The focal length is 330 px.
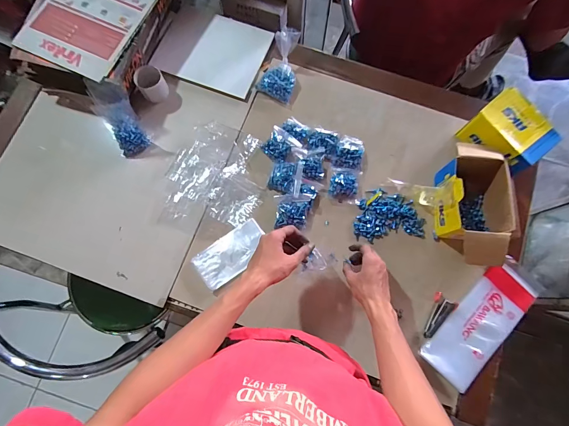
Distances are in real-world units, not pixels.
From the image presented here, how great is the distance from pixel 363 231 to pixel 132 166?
1.710 feet

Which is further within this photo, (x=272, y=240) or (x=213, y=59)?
(x=213, y=59)

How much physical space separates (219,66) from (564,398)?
1791mm

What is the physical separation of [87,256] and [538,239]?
4.923ft

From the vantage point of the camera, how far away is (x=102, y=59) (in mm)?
660

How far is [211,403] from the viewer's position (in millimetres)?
289

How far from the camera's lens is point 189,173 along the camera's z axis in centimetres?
71.8

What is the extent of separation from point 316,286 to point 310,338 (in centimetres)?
15.7

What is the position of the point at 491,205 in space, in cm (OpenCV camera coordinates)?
(42.6, -1.5, 66.8)

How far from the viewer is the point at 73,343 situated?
4.718 ft

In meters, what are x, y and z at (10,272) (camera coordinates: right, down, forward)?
(-1.256, 0.273, 1.497)

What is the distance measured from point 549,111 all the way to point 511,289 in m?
1.468

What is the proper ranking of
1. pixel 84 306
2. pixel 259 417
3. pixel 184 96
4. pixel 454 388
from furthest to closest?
pixel 84 306
pixel 184 96
pixel 454 388
pixel 259 417

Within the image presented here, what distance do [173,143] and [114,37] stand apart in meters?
0.237

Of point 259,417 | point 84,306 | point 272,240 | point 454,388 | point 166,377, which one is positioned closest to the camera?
point 259,417

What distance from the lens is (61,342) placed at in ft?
4.571

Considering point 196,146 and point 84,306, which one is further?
point 84,306

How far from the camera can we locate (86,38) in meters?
0.675

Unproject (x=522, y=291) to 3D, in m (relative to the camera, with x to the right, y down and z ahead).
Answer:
(0.487, 0.161, 0.659)

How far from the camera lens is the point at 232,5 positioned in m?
0.930

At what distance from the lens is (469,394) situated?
625 millimetres

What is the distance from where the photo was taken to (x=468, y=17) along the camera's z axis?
0.817 metres
